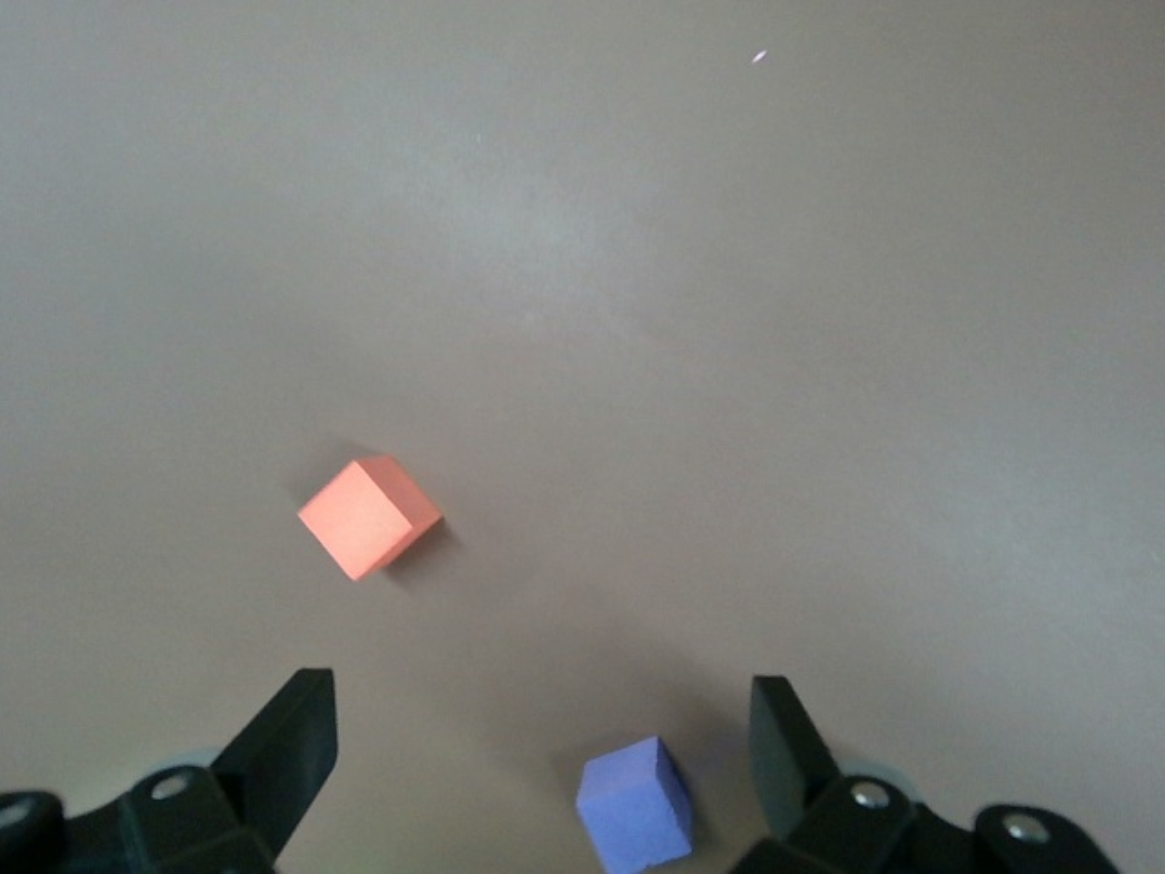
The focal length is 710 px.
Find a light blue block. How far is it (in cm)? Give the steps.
Location: (632, 805)
Edges: (587, 826), (683, 790)
Apparent size = √((683 − 587)² + (826 − 790)²) = 103 px
Real size ≈ 7.1 cm
Distance = focal length × real size ÷ apparent size = 710 × 7.1 ÷ 103 = 48.9 cm
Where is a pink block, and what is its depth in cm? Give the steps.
Location: (370, 514)
Edges: (327, 550), (410, 478)
Apparent size = √((410 − 327)² + (550 − 478)²) = 110 px
Real size ≈ 7.7 cm
Distance = focal length × real size ÷ apparent size = 710 × 7.7 ÷ 110 = 49.7 cm
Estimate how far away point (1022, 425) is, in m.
0.478
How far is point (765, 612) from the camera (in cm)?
50.9
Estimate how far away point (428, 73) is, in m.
0.519
